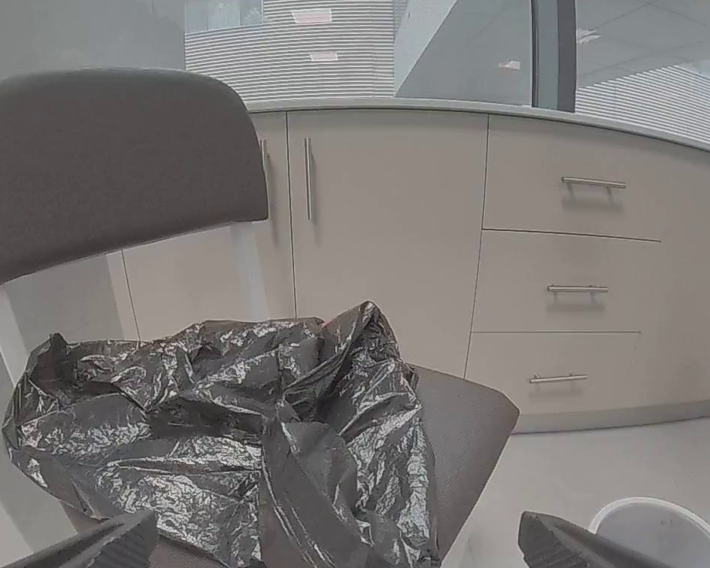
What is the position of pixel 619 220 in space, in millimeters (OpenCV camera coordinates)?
(568, -148, 752)

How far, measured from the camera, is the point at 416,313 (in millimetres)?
817

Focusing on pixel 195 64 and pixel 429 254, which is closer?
pixel 429 254

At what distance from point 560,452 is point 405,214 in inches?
29.28

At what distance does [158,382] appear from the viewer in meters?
0.318

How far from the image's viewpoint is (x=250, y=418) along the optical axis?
0.301 metres

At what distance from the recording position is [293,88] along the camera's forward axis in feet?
3.960

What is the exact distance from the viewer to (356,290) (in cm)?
80.1

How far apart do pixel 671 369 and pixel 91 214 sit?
1.262 m

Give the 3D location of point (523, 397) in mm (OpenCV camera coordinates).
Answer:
(415, 268, 883)

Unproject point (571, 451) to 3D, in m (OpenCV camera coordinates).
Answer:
(0.586, 0.431, 0.908)

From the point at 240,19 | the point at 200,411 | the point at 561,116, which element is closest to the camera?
the point at 200,411

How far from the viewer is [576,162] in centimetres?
71.9

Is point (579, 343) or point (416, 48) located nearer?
point (579, 343)

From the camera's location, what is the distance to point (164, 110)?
0.400 metres

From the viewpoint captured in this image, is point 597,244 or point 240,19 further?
point 240,19

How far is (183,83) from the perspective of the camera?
420 mm

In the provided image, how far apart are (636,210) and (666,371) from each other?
0.460 meters

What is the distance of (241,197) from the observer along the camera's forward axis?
1.666 feet

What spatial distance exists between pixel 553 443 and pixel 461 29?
1.283 metres

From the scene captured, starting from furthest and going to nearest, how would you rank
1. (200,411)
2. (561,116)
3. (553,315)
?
(553,315)
(561,116)
(200,411)

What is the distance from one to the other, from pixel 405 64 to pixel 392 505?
1296 mm

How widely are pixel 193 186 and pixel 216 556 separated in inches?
15.47
